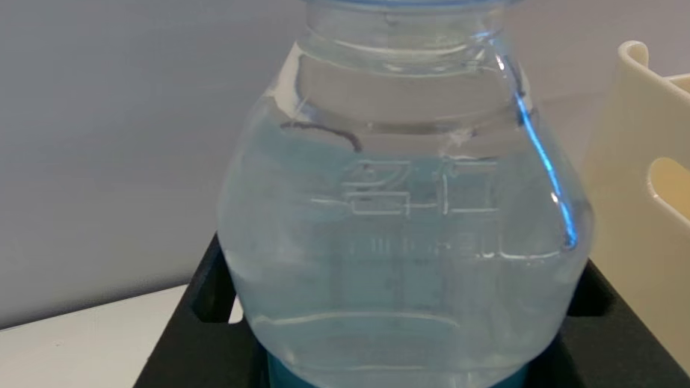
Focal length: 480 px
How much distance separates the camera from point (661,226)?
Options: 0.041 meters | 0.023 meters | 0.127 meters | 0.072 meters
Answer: 0.127 meters
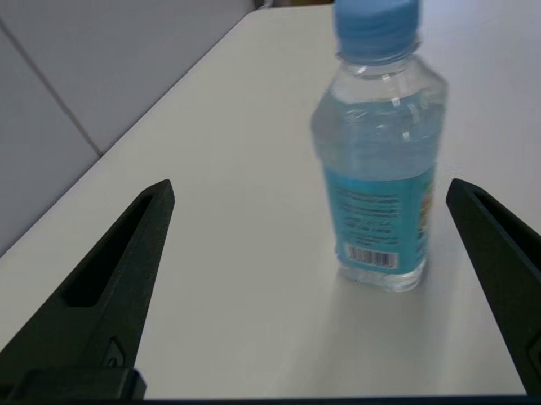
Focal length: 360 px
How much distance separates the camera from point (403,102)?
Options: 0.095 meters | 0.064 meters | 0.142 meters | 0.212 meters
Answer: 0.142 meters
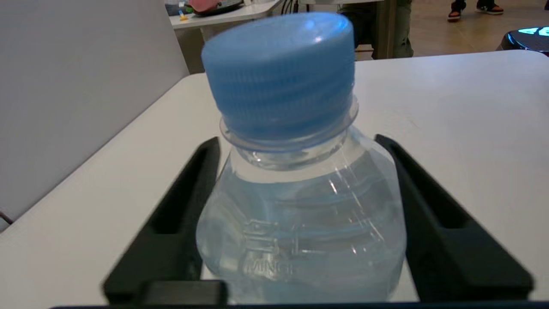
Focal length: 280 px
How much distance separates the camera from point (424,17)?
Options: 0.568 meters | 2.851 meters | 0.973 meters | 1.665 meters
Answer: 2.851 meters
